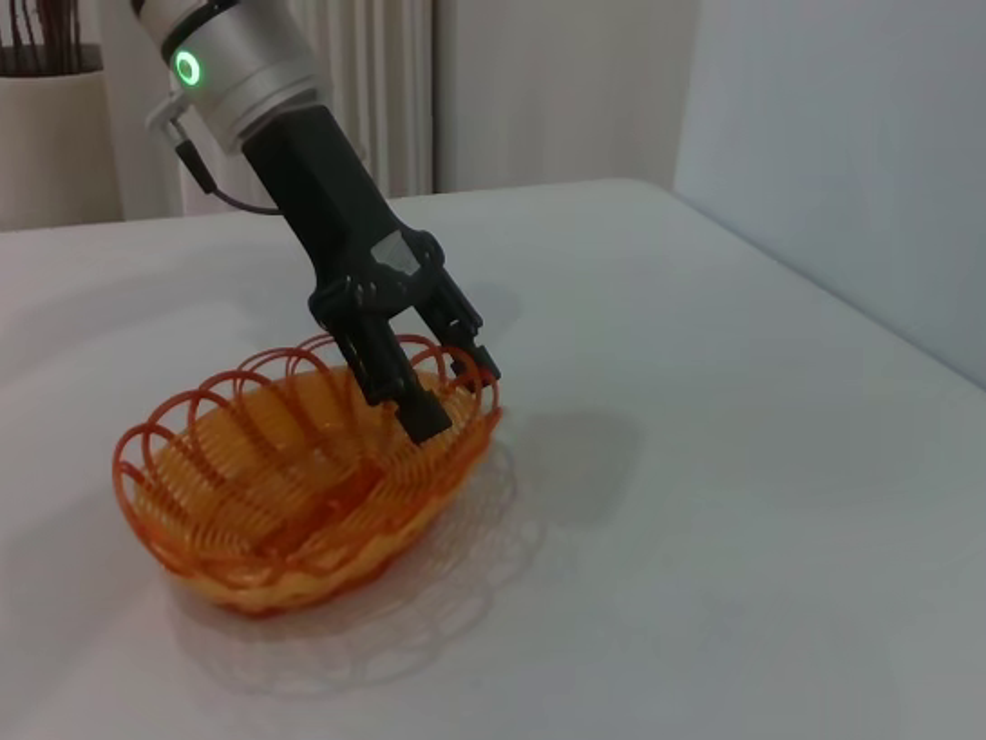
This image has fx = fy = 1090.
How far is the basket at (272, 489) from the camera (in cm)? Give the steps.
True size ≈ 14.7 cm
Opposite edges: (150, 549), (482, 383)
Size in pixels = √((482 − 150)² + (549 − 383)²) = 371 px
Depth = focal length × true size ÷ size in pixels = 1090 × 14.7 ÷ 371 = 43.2 cm
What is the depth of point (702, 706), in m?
0.36
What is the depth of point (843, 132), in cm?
64.8
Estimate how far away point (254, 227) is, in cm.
75.5
